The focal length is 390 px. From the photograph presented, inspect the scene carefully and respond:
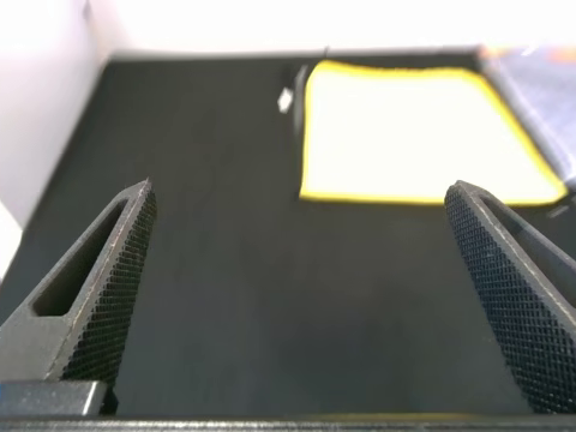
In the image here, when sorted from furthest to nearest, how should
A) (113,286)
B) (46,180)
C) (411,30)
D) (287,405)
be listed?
(411,30)
(46,180)
(287,405)
(113,286)

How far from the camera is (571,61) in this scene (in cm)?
69.0

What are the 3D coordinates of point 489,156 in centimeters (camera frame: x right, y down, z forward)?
(25.8, -7.7, 51.4)

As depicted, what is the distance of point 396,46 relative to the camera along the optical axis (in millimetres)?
687

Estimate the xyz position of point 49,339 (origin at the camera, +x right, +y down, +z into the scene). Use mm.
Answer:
(-45, 23, 69)

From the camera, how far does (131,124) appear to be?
53.8cm

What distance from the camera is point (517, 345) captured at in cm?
9.2

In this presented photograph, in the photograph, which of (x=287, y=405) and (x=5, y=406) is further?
(x=287, y=405)

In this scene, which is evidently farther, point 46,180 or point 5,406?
point 46,180

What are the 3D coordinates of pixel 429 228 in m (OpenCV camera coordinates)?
(0.153, 0.014, 0.434)

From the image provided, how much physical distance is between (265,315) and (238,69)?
0.460m

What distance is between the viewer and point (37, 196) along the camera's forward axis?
0.441 metres

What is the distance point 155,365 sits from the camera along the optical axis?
313 millimetres

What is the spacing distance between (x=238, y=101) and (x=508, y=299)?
21.52 inches

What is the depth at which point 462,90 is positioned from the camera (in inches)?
24.42

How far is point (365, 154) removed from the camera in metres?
0.503

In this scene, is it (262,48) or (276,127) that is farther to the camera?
(262,48)

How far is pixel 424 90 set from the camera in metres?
0.615

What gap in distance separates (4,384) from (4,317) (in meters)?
0.347

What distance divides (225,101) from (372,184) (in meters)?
0.268

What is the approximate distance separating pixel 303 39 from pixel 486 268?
2.122 ft

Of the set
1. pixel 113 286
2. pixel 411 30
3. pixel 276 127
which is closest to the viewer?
pixel 113 286

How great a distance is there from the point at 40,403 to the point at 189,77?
641 mm
